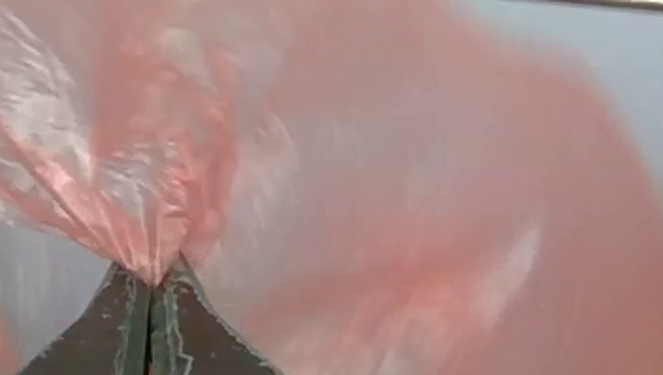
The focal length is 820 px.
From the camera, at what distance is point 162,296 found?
0.111 meters

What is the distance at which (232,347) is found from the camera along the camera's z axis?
9.5cm

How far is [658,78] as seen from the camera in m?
0.616

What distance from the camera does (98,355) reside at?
8.8 cm

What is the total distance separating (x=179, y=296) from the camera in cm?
11.1

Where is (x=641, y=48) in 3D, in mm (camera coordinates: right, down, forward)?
(206, -96, 609)

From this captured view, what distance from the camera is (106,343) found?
0.300ft

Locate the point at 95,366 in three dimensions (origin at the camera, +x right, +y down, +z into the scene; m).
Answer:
(-0.025, 0.019, 0.085)

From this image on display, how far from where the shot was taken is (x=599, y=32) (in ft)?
2.020

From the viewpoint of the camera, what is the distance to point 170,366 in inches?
3.48

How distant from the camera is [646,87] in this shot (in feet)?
2.026
